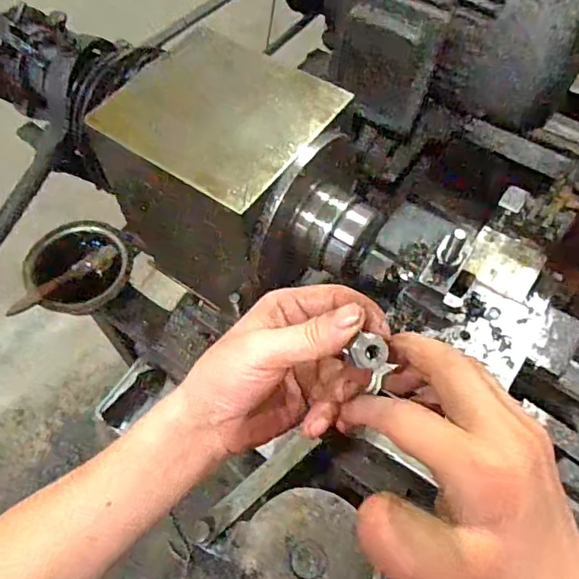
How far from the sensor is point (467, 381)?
9.04 inches

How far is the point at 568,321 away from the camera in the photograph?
0.511 metres

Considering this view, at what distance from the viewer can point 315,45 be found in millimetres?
724

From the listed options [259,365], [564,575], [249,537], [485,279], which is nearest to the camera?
[564,575]

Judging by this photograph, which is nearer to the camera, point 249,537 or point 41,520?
point 41,520

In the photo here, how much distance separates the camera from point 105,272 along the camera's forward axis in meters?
0.683

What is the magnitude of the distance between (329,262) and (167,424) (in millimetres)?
209

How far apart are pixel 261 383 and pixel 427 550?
0.108 metres

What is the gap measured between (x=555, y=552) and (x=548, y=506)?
1.7cm

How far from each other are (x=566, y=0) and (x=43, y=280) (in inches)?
25.76

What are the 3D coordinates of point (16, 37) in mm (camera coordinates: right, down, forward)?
(-254, -233, 486)

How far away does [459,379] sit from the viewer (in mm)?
231

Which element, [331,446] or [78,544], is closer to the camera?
[78,544]

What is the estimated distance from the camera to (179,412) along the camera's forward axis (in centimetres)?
28.6

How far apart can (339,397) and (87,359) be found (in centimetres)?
123.7

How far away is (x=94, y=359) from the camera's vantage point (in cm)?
137.0

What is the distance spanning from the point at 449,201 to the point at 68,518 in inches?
21.17

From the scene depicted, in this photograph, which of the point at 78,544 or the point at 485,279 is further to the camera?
the point at 485,279

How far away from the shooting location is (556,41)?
1.820 ft

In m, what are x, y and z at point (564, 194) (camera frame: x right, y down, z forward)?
(0.292, -0.101, 0.572)

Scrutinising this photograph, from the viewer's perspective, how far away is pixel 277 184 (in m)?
0.406

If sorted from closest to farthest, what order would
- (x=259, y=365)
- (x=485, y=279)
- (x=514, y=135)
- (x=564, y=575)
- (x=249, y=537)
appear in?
(x=564, y=575) < (x=259, y=365) < (x=249, y=537) < (x=485, y=279) < (x=514, y=135)

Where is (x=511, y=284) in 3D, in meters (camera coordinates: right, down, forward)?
(0.213, -0.005, 0.511)
